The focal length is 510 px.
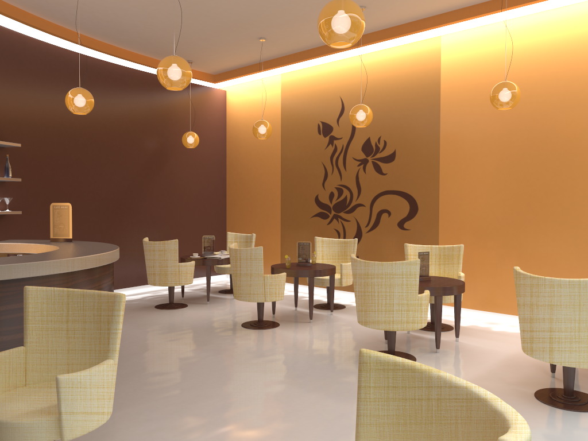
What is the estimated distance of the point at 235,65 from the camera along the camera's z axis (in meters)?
9.13

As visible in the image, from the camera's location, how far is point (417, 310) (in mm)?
4690

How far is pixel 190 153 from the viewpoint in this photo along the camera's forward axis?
31.5 feet

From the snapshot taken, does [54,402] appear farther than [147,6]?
No

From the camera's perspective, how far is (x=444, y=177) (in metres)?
7.12

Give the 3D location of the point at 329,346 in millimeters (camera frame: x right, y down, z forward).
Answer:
(381, 1338, 5406)

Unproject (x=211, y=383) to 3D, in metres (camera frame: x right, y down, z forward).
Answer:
(-0.69, 1.37, 4.26)

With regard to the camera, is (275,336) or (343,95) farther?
(343,95)

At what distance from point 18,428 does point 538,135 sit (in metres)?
6.14

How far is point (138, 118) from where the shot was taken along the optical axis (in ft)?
28.5

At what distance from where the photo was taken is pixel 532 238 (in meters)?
6.34

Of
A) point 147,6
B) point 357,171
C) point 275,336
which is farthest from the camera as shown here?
point 357,171

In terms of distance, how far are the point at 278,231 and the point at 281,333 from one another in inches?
140

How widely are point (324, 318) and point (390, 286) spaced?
7.58ft

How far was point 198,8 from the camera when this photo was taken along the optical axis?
21.3 feet

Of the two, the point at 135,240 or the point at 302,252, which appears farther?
the point at 135,240

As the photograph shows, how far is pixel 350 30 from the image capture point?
308 centimetres

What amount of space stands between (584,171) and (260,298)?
13.3 feet

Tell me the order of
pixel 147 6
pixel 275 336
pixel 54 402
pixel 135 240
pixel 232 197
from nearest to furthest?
pixel 54 402 < pixel 275 336 < pixel 147 6 < pixel 135 240 < pixel 232 197

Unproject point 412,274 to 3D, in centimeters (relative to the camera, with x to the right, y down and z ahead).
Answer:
(107, 48, 459)

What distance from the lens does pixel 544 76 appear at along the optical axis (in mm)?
6218

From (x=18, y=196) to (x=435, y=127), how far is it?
5794mm

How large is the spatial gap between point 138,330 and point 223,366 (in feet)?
5.92
